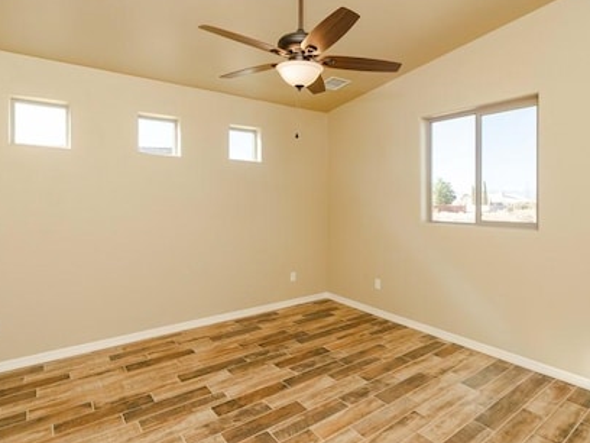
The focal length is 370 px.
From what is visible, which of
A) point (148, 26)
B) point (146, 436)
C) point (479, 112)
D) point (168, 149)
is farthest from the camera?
point (168, 149)

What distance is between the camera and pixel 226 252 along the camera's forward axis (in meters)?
4.57

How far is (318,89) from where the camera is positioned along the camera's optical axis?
2774mm

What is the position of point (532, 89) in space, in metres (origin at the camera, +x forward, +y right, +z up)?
(2.96, 2.04, 1.14)

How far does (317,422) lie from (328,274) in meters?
3.11

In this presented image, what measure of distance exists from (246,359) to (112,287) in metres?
1.57

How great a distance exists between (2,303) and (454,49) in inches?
189

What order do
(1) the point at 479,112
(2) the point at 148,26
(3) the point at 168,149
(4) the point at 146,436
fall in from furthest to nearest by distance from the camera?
1. (3) the point at 168,149
2. (1) the point at 479,112
3. (2) the point at 148,26
4. (4) the point at 146,436

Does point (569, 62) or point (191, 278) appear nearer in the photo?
point (569, 62)

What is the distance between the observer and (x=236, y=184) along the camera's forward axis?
4.59 m

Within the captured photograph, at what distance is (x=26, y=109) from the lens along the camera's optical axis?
3.44 metres

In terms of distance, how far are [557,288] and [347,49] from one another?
2778 millimetres

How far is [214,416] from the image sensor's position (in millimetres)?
2593

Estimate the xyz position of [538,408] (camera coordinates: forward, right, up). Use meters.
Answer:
(2.54, 1.70, -1.29)

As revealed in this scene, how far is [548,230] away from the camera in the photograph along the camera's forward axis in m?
2.95

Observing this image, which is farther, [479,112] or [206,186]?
[206,186]

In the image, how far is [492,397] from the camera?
2.71 meters

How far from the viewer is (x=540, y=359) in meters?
3.07

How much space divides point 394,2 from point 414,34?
596mm

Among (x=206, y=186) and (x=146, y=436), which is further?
(x=206, y=186)

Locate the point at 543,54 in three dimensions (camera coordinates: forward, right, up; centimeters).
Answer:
(287, 207, 140)

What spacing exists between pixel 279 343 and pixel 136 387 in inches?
53.0

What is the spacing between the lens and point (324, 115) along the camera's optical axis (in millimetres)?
5349
